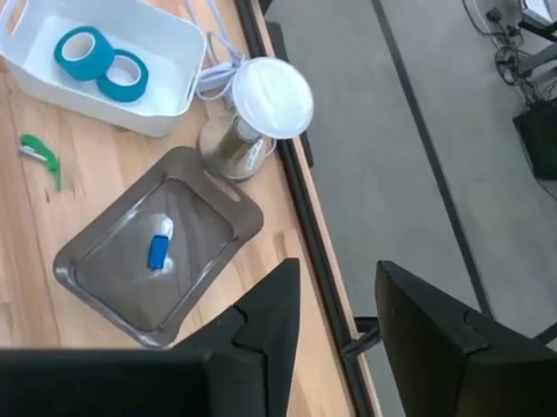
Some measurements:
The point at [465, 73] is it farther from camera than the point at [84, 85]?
yes
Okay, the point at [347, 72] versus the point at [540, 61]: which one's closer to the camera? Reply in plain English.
Going with the point at [347, 72].
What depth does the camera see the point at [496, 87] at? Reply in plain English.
I'd estimate 2.60 metres.
